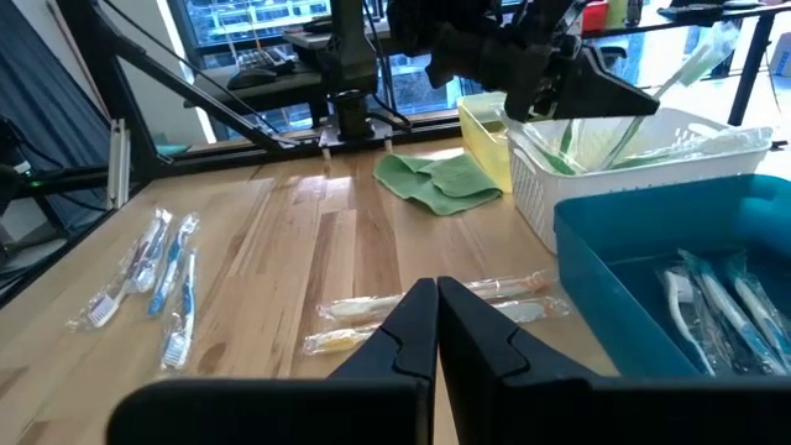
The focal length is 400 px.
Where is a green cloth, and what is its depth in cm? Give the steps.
Position in the image: (446, 183)
Edges: (385, 185), (495, 183)
Apparent size = √((495 - 385)² + (185 - 183)²) = 110 px
Real size ≈ 14.7 cm
Distance = focal length × real size / apparent size = 400 × 14.7 / 110 = 53.5 cm
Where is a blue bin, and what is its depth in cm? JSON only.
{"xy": [624, 230], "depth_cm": 33.8}
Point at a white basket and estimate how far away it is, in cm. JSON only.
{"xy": [545, 187], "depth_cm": 34.0}
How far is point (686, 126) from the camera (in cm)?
41.3
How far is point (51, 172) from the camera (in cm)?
70.9
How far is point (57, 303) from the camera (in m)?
0.40
